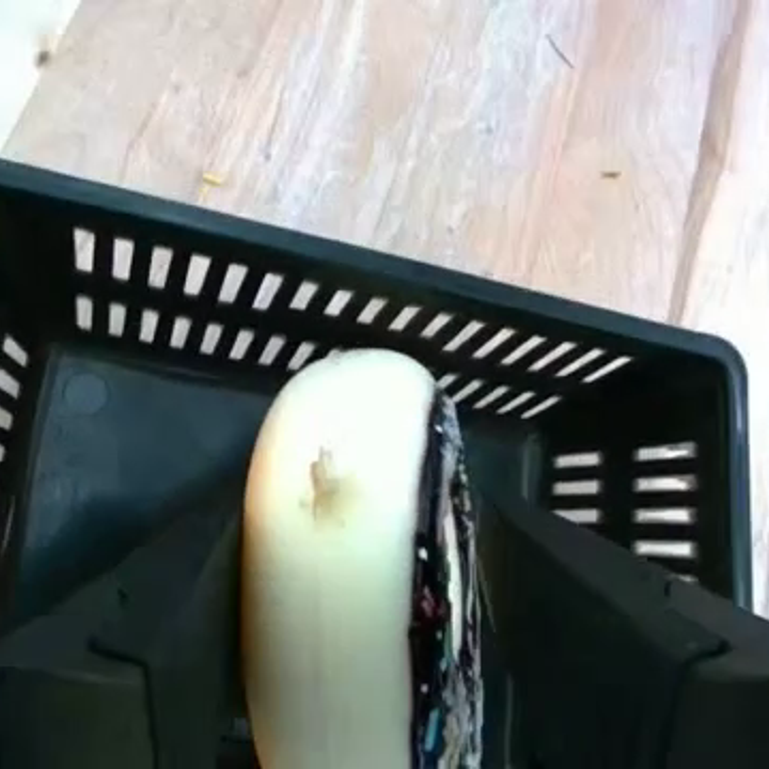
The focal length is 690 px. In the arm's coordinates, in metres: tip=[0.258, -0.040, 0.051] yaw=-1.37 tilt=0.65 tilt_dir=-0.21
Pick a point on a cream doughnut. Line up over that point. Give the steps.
Cream doughnut: at (342, 545)
Spot straight below the gripper: (358, 512)
Error right in the image ~ -0.010 m
Error up in the image ~ -0.006 m
Image right, in the arm's axes = (cos(yaw), sin(yaw)) = (cos(-1.37), sin(-1.37)) = (0.199, -0.980)
Image up, in the arm's axes = (-sin(yaw), cos(yaw)) = (0.980, 0.199)
Move = error right * image right + error up * image up = -0.010 * (0.199, -0.980) + (-0.006) * (0.980, 0.199) = (-0.008, 0.009) m
New position = tip + move = (0.258, -0.040) + (-0.008, 0.009) = (0.250, -0.031) m
Distance to move = sqrt((-0.008)**2 + 0.009**2) = 0.012 m
Lined up to begin with (within 0.02 m)? 0.012 < 0.02, so yes
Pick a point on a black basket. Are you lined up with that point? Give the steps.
Black basket: at (33, 321)
Spot straight below the gripper: (358, 512)
Error right in the image ~ -0.056 m
Error up in the image ~ 0.043 m
Image right, in the arm's axes = (cos(yaw), sin(yaw)) = (cos(-1.37), sin(-1.37)) = (0.199, -0.980)
Image up, in the arm's axes = (-sin(yaw), cos(yaw)) = (0.980, 0.199)
Move = error right * image right + error up * image up = -0.056 * (0.199, -0.980) + 0.043 * (0.980, 0.199) = (0.031, 0.063) m
New position = tip + move = (0.258, -0.040) + (0.031, 0.063) = (0.289, 0.023) m
Distance to move = sqrt(0.031**2 + 0.063**2) = 0.070 m
Lined up (within 0.02 m)? 0.070 >= 0.02, so no
